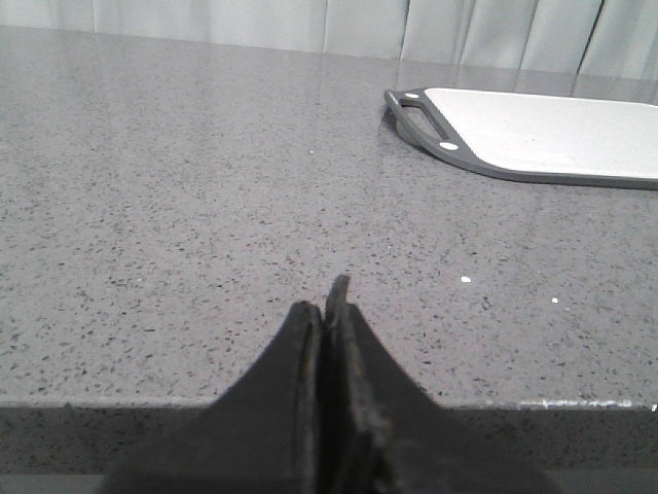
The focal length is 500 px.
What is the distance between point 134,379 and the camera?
0.183 meters

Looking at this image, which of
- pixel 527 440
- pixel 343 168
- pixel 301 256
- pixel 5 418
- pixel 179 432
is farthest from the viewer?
pixel 343 168

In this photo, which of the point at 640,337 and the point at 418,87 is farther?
the point at 418,87

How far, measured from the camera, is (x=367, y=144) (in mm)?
420

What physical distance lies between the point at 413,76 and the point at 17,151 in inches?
18.53

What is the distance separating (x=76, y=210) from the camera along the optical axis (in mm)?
282

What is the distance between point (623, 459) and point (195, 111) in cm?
39.7

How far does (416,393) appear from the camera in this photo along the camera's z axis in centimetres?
8.1

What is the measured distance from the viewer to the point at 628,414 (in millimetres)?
195

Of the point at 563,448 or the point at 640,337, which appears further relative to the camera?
the point at 640,337

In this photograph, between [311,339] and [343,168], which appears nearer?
[311,339]

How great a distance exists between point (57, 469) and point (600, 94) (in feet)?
2.363

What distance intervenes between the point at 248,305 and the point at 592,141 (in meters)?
0.380

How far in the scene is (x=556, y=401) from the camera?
0.193 metres

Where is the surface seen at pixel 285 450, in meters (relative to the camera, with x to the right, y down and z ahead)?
(-0.005, 0.027, 0.061)

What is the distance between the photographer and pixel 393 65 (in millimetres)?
711

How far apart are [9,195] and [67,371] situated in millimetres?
155

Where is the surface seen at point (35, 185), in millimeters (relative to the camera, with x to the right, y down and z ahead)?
(-175, -23, 303)

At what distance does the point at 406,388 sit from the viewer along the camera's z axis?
3.25 inches

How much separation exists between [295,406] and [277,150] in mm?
327

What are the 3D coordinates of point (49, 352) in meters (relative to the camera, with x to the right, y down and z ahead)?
(-0.105, 0.048, 0.190)

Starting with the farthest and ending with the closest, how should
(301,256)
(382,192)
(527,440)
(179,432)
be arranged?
(382,192), (301,256), (527,440), (179,432)

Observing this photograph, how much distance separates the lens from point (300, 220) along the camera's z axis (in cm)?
29.6
